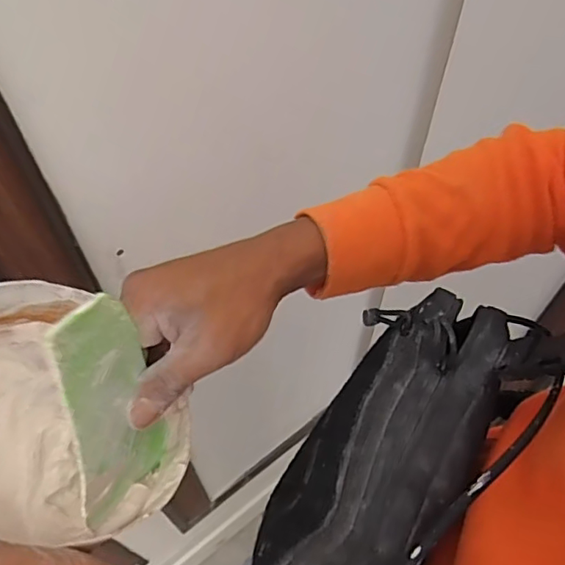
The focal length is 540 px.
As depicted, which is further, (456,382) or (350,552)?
(456,382)

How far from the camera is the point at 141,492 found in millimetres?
328

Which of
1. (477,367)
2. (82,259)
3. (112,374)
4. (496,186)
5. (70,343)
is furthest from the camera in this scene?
(82,259)

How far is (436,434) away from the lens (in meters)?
0.288

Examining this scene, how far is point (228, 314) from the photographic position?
303 mm

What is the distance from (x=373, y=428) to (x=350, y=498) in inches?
1.66

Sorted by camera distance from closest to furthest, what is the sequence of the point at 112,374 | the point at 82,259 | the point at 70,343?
the point at 70,343 < the point at 112,374 < the point at 82,259

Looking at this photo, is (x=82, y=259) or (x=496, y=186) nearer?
(x=496, y=186)

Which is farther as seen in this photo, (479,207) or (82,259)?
(82,259)

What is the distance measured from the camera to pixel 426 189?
1.137 feet

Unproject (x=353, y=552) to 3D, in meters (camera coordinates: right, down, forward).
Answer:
(0.034, 0.131, 0.256)

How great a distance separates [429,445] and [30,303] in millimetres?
268

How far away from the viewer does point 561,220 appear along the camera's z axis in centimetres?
35.8

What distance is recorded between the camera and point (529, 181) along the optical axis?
1.156 feet

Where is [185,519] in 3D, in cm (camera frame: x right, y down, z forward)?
(-25.0, 61.8, 139.0)

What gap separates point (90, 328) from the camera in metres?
0.259

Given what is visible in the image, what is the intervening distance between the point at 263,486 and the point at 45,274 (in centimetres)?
137.3

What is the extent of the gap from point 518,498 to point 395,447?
0.214 ft

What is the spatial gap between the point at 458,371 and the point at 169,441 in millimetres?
193

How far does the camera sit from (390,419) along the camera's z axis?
1.018ft

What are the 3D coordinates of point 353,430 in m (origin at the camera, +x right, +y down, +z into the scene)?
(0.042, 0.088, 0.315)

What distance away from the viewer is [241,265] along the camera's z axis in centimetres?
31.1

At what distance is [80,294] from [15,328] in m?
0.053
